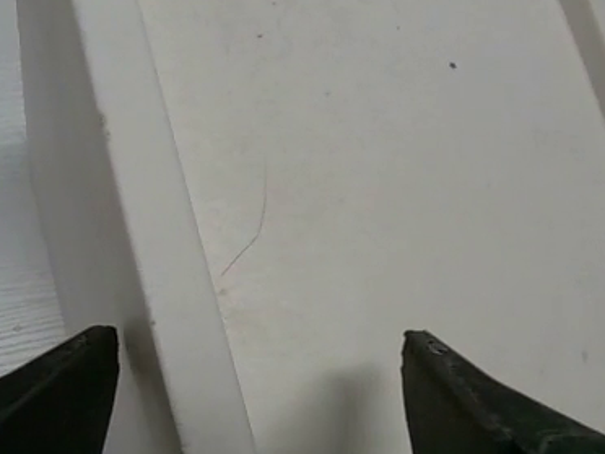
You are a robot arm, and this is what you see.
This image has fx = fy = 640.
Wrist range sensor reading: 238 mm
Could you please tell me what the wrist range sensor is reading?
The wrist range sensor is reading 238 mm.
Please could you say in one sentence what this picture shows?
It shows two dark gripper fingers over a whitish surface with a raised edge, marked by a thin strand and some small specks.
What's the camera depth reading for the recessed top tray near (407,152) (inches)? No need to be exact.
Approx. 8 inches.
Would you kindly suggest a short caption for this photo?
Gripper above a pale, raised-edge surface
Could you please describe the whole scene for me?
The view looks down on a pale, whitish panel or tray with a raised edge running along its left side. A thin hair-like strand and a few dark specks lie on the flat area, and two dark gripper fingers reach in from the bottom corners. A strip of another light surface with faint lines shows at the far left.
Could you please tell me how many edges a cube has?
A cube has twelve edges.
